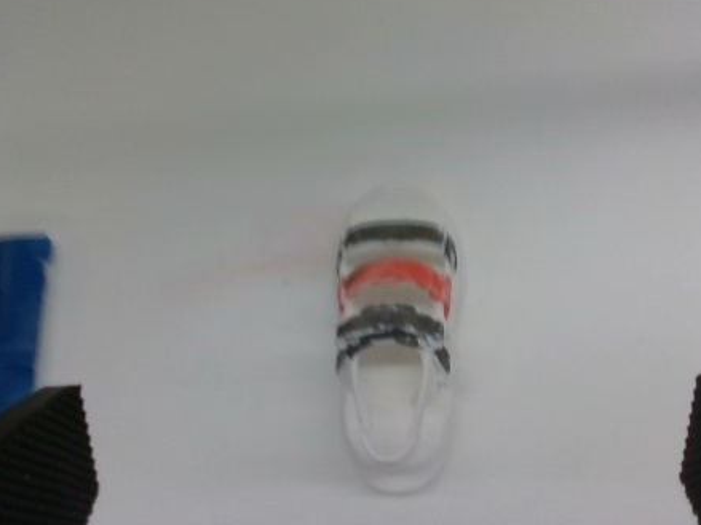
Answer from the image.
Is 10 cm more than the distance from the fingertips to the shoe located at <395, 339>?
no
